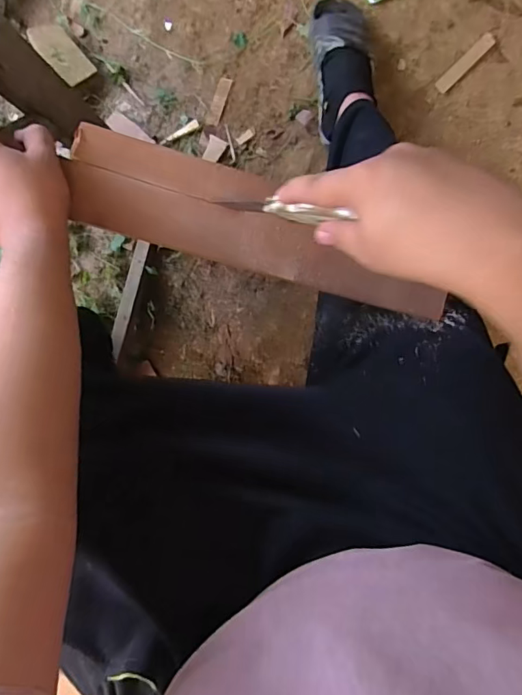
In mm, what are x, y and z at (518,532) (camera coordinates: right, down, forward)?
(214, 155, 404)

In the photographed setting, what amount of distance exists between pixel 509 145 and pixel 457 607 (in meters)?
0.885

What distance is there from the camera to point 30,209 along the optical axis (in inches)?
16.63

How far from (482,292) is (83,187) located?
38.1 centimetres

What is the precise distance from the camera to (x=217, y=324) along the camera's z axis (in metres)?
1.015

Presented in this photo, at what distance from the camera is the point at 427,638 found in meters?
0.290

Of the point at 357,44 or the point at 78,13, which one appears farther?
the point at 78,13

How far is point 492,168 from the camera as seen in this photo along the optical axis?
916mm

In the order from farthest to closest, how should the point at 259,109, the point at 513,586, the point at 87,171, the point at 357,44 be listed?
1. the point at 259,109
2. the point at 357,44
3. the point at 87,171
4. the point at 513,586

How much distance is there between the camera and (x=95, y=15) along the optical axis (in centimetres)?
102.9

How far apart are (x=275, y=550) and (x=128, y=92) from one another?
0.984 meters

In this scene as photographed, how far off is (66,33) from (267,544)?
111.2 cm

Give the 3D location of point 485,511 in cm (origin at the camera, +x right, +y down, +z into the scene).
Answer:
(19.2, 14.0, 41.4)

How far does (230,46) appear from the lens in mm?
992

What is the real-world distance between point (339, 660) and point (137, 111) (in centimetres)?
104.7

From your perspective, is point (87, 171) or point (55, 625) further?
point (87, 171)

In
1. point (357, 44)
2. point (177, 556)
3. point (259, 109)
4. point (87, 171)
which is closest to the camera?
point (177, 556)

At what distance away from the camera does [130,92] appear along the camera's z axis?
1021 mm

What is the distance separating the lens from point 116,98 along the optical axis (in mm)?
1019

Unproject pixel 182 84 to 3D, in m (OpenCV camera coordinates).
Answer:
(-0.162, -0.547, 1.006)

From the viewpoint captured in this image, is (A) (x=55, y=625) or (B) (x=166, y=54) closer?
(A) (x=55, y=625)

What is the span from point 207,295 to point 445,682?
83.6 cm

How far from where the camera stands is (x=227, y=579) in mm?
387
